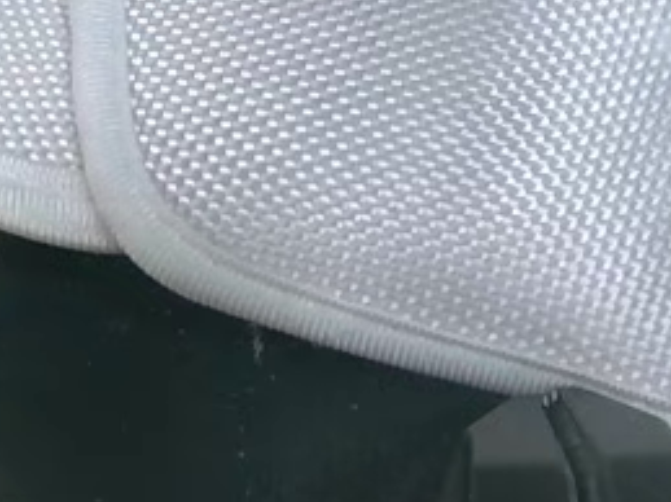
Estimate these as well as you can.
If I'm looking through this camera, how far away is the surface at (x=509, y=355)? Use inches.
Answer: 3.9 in
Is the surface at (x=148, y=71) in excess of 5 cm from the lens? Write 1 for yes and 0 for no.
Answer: 1
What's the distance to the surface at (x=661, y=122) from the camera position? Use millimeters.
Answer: 112 mm
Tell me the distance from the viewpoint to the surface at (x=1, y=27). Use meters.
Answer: 0.126 m
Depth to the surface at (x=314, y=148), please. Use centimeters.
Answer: 11.0 cm
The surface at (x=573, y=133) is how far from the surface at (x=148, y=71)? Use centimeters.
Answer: 4.7 cm
